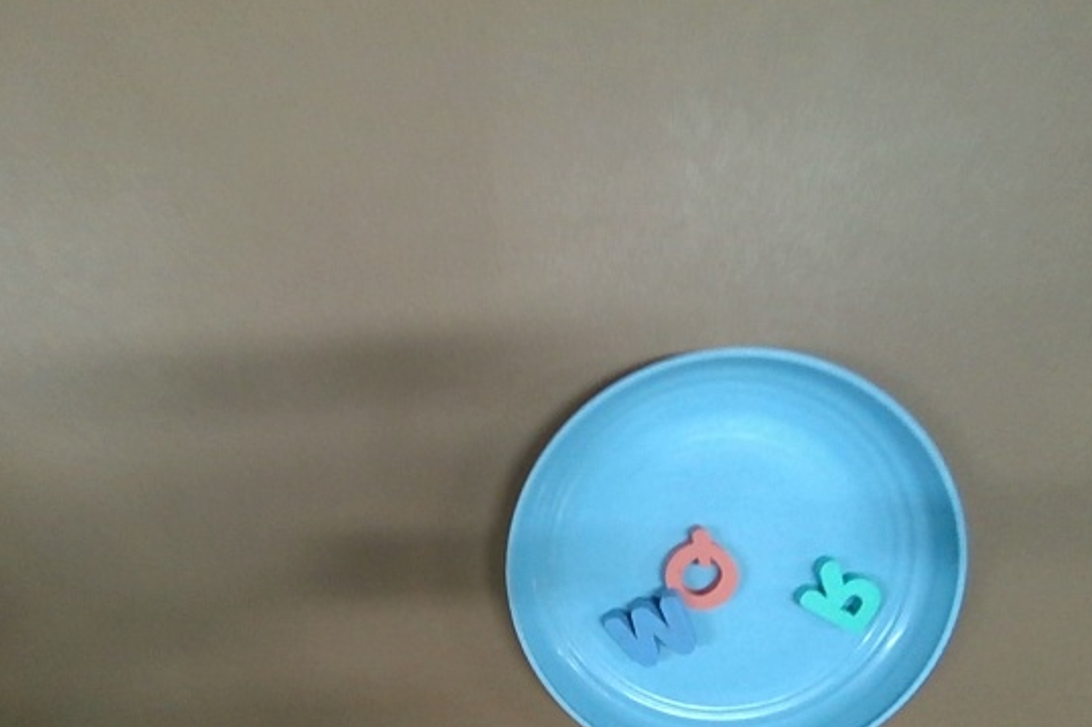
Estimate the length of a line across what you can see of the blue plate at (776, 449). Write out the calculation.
Real size ≈ 19.5 cm
Edge pixels: (508, 560), (965, 560)
Size in pixels = 965 - 508 = 457 px
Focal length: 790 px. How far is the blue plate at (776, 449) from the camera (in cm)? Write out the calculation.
Distance from the camera = focal length * real size / size in pixels = 790 * 19.5 / 457 = 33.7 cm
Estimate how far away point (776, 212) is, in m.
0.330
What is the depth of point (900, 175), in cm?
32.4
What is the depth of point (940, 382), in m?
0.341
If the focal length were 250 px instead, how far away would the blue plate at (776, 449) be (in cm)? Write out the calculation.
Distance from the camera = focal length * real size / size in pixels = 250 * 19.5 / 457 = 10.7 cm
